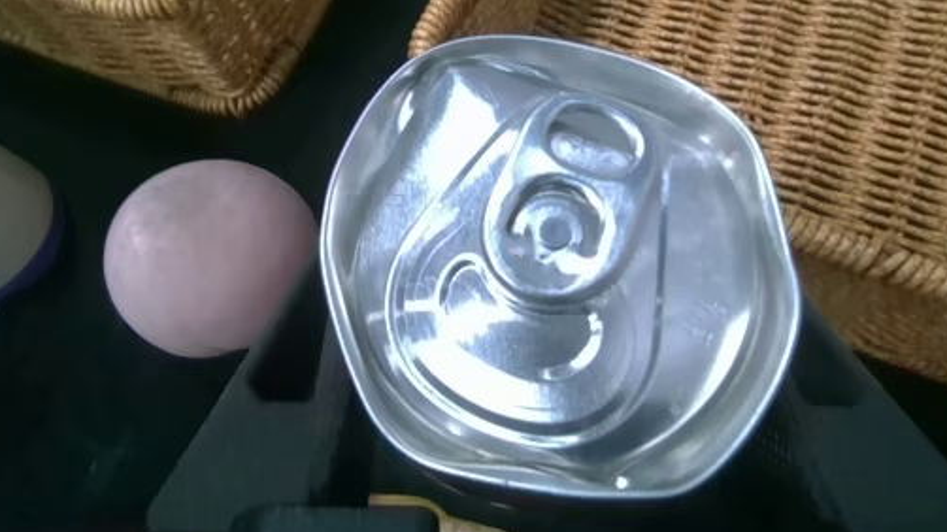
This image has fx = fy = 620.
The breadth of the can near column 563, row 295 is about 0.071 m.
